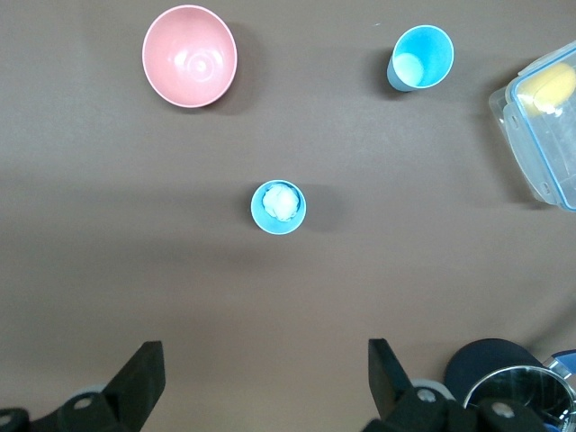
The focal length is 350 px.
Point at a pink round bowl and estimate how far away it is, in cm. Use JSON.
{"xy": [189, 56], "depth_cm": 51.6}
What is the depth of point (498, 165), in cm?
53.2
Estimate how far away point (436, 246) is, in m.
0.559
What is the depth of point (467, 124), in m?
0.524
